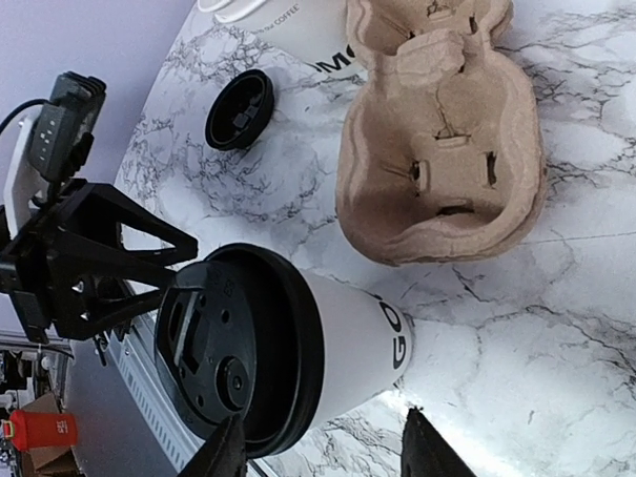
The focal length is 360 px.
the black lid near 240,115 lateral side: left
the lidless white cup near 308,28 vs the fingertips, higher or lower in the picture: higher
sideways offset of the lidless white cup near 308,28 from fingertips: 8 mm to the left
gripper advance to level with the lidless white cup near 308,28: 194 mm
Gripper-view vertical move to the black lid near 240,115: up
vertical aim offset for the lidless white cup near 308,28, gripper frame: 127 mm up
